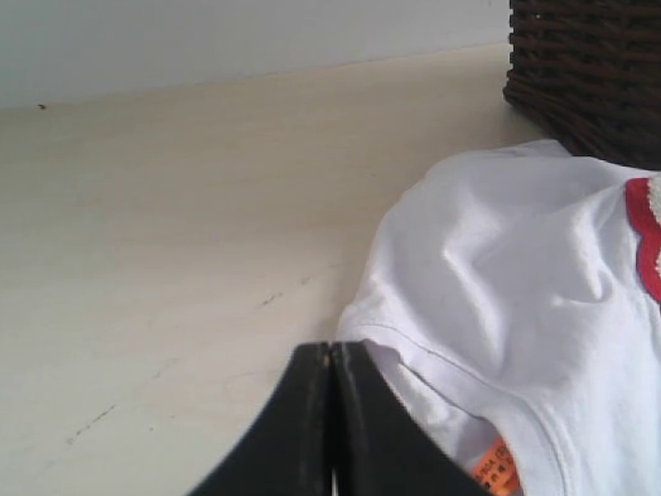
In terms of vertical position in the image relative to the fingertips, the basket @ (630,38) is further up.
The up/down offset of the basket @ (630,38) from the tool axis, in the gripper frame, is 4.3 centimetres up.
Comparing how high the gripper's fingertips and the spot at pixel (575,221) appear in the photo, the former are lower.
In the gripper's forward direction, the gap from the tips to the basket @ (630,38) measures 30.2 centimetres.
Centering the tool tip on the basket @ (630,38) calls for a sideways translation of 18.8 centimetres to the right.
